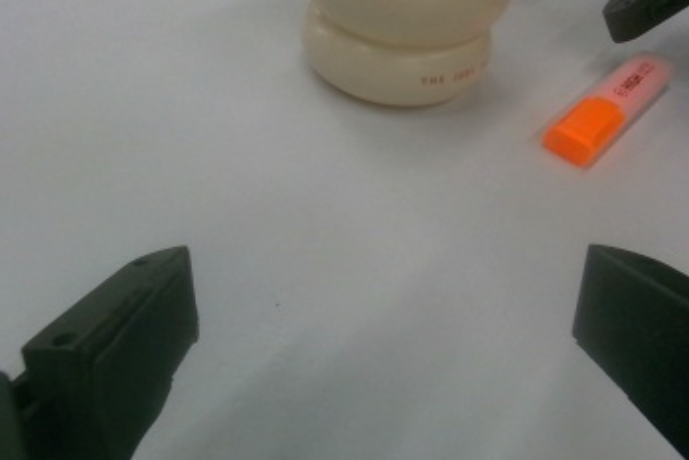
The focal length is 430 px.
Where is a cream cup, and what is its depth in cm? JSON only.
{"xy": [399, 50], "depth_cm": 19.3}
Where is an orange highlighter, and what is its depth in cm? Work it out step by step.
Position in the image: (609, 111)
Edges: (592, 89), (627, 124)
Size in the image = √((627 - 592)² + (124 - 89)²) = 49 px
Actual size ≈ 2.6 cm
Distance from the camera = focal length · actual size / size in the image = 430 · 2.6 / 49 = 22.8 cm
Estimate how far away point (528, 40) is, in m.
0.282
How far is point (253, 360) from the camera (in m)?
0.136
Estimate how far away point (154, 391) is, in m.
0.071
